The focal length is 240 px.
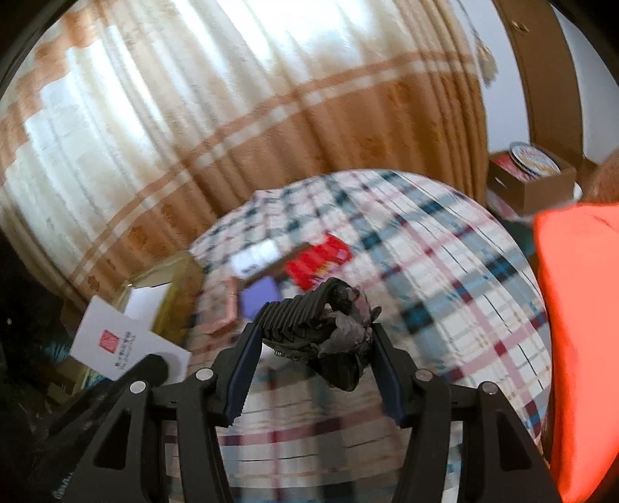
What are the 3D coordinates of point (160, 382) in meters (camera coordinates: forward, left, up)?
(0.105, 0.088, -0.067)

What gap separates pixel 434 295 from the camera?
6.37 inches

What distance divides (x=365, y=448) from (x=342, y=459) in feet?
0.051

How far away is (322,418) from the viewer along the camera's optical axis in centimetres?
13.6

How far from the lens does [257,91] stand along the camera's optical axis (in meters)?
0.431

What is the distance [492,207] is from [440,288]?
2.615ft

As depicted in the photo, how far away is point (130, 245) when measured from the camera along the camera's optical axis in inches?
24.84

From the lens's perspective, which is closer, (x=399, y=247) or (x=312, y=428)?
(x=312, y=428)

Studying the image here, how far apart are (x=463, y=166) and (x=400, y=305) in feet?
2.261

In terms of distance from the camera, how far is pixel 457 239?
18.3 centimetres

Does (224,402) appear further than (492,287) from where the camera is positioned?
No

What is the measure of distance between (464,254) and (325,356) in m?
0.152

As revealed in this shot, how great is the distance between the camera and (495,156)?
2.131 ft

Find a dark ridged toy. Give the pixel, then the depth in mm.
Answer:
(313, 329), 92 mm

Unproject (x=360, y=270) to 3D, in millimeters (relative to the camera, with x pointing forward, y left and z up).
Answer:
(222, -46, -3)

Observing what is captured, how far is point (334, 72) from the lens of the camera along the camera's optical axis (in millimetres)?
480

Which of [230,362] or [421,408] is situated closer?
[421,408]

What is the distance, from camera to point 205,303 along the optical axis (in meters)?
0.298
